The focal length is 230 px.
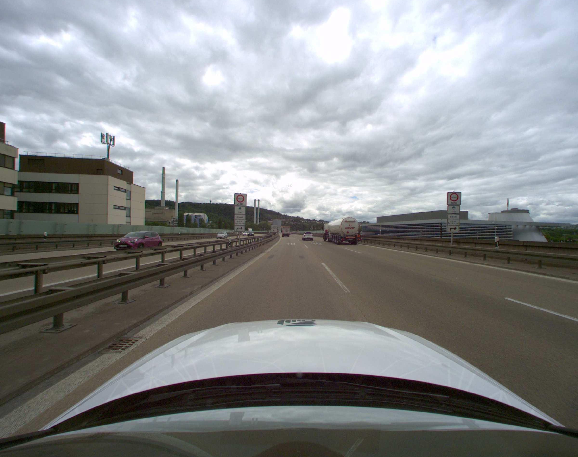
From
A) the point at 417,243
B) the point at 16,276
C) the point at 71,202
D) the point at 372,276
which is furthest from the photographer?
the point at 71,202

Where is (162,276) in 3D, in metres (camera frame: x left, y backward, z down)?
(3.01, -5.62, 1.14)

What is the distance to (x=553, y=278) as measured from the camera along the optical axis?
24.0 ft

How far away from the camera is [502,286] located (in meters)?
6.38

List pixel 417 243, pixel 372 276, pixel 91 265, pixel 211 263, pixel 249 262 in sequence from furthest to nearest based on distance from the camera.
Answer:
1. pixel 417 243
2. pixel 249 262
3. pixel 211 263
4. pixel 372 276
5. pixel 91 265

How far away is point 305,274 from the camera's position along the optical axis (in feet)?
28.4

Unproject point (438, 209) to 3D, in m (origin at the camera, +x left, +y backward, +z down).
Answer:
(-9.98, -15.38, -1.22)

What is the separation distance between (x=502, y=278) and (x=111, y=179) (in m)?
62.8

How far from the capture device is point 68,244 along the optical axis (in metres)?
18.6

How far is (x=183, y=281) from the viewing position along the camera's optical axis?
6870mm

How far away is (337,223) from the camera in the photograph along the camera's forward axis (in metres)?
30.2

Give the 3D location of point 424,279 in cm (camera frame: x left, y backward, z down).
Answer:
(-438, -743, 163)

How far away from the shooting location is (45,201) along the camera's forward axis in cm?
4784

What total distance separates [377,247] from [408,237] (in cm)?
317

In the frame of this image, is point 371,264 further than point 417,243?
No

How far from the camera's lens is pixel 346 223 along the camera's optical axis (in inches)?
1075

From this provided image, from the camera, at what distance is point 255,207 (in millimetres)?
16339

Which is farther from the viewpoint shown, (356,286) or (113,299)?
(356,286)

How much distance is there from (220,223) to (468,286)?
537 inches

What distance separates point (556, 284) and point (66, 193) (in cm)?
6775

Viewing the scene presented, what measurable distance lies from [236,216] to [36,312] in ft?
44.1

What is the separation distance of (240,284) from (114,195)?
57606 millimetres
